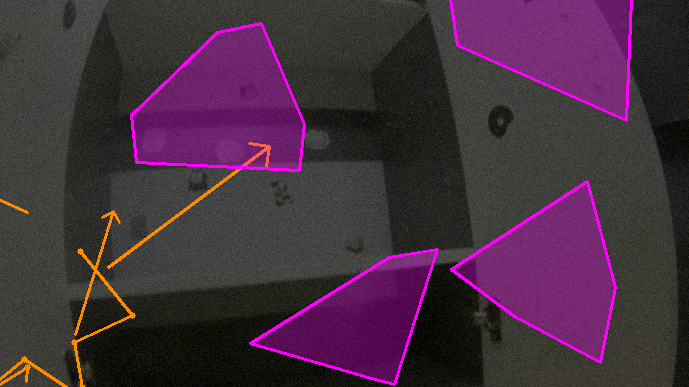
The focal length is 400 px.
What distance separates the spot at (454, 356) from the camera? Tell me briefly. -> I'd say 468 millimetres.
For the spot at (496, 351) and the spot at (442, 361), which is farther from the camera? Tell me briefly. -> That's the spot at (442, 361).
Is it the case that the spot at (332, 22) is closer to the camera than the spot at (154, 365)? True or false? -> false
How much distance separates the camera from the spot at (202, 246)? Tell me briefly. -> Its depth is about 588 millimetres.
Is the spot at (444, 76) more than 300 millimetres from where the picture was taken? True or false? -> true
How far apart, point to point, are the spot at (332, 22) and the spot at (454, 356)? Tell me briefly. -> 599 millimetres or so.
